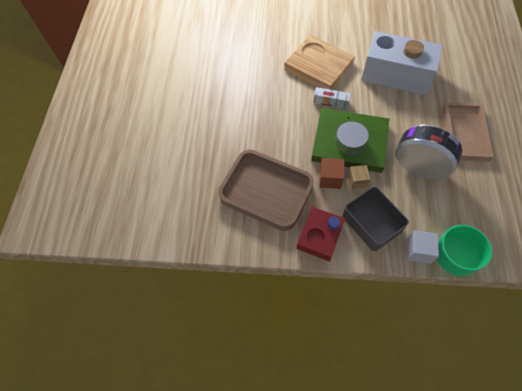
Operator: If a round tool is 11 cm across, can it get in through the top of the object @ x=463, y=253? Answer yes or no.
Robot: no
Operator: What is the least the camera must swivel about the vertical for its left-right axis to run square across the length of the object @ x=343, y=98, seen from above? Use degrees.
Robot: 71°
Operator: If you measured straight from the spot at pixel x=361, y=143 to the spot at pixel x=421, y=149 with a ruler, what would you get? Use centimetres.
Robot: 8 cm
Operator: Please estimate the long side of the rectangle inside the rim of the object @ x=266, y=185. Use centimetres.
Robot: 11 cm
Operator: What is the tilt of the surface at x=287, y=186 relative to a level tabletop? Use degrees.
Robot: 0°
